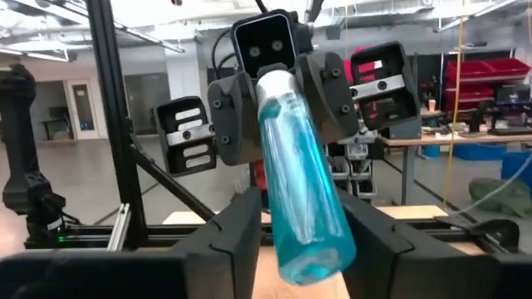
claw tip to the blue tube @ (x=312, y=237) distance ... 3.7 cm
